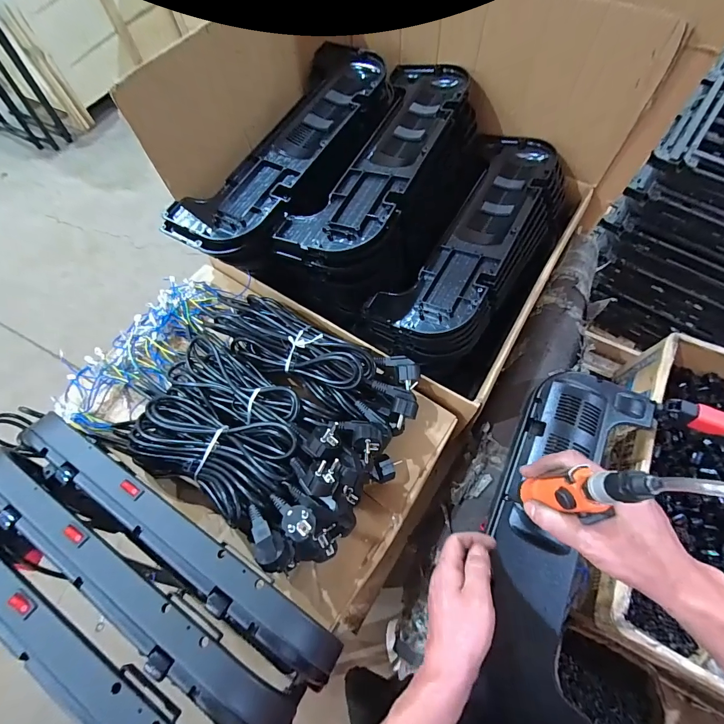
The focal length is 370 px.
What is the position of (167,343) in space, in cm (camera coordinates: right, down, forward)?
(-33.1, -3.1, 62.4)

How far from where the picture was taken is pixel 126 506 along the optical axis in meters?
0.406

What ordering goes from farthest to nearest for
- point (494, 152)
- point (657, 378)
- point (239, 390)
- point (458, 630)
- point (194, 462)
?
point (494, 152) → point (657, 378) → point (239, 390) → point (194, 462) → point (458, 630)

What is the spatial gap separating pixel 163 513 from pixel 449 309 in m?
0.463

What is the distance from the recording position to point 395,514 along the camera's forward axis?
506 mm

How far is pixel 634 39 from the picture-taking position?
1.784 feet

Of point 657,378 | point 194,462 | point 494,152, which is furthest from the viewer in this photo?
point 494,152

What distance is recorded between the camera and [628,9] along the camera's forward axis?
1.733 ft

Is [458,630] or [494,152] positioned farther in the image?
[494,152]

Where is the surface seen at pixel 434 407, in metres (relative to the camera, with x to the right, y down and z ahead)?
(0.111, 0.070, 0.562)

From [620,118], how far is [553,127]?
0.349 feet

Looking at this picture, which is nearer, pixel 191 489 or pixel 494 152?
pixel 191 489

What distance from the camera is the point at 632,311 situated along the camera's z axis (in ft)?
4.957

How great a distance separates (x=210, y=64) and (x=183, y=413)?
52.7cm

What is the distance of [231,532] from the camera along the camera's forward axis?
0.504m

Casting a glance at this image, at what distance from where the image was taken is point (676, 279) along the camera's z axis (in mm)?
1328

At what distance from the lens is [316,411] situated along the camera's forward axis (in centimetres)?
49.7

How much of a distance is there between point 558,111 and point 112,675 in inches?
39.63

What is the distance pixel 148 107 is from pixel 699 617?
0.822 m

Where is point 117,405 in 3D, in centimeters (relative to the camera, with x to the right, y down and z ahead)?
(-39.5, 7.1, 59.1)

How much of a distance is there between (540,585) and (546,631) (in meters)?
0.050

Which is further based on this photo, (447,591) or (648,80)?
(648,80)

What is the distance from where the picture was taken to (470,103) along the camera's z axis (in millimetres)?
708
